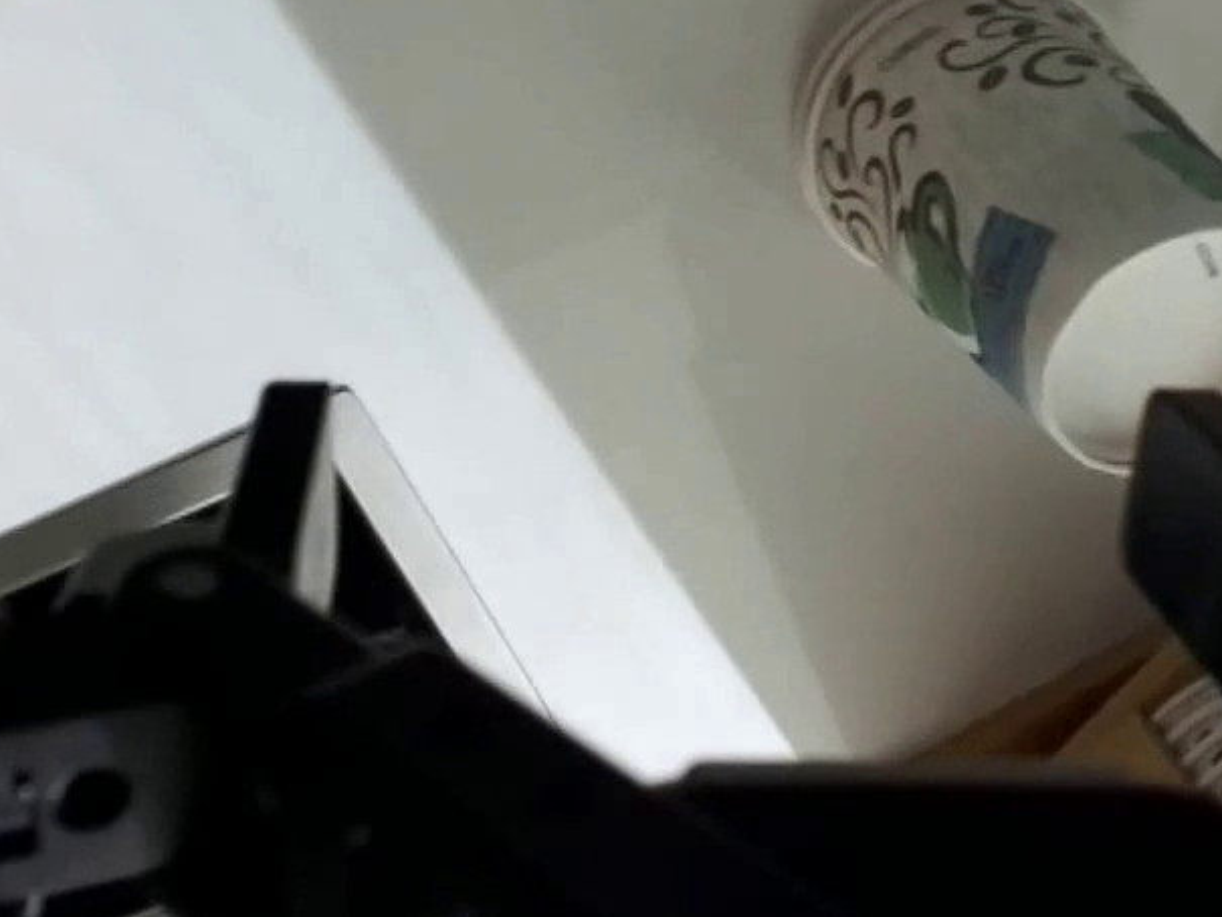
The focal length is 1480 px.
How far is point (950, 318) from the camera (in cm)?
33.4
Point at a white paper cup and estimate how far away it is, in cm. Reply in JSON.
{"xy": [1014, 184], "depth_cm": 31.4}
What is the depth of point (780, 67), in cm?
38.7
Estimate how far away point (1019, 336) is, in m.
0.302
